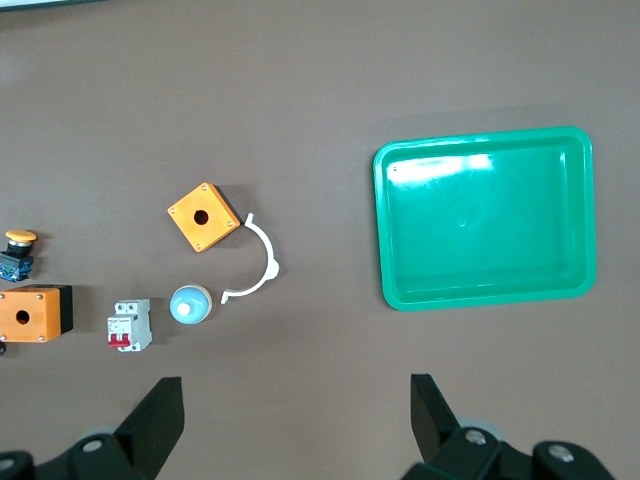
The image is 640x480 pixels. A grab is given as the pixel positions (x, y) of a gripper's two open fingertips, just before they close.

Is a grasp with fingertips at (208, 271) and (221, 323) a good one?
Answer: No

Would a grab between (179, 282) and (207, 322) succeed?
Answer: Yes

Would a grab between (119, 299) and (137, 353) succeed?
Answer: Yes

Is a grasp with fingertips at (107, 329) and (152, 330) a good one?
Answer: Yes

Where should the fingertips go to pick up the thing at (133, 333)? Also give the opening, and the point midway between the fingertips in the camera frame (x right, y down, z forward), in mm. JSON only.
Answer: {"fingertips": [[123, 298], [136, 353]], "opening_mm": 90, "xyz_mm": [-302, 132, 602]}

